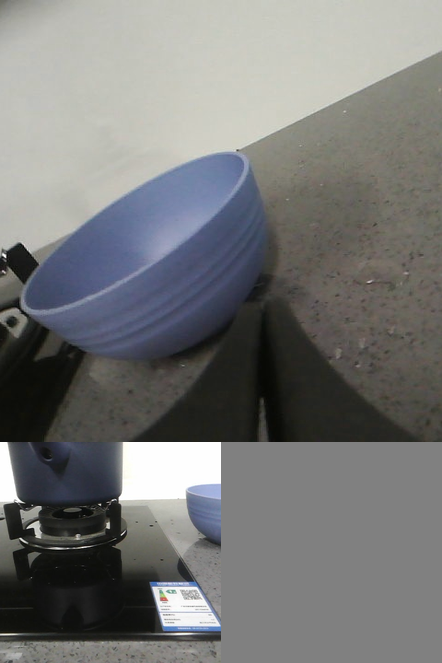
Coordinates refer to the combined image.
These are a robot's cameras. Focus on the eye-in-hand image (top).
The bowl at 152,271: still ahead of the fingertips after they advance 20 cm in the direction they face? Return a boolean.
false
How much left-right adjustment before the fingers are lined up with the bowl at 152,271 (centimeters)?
left by 4.9 cm
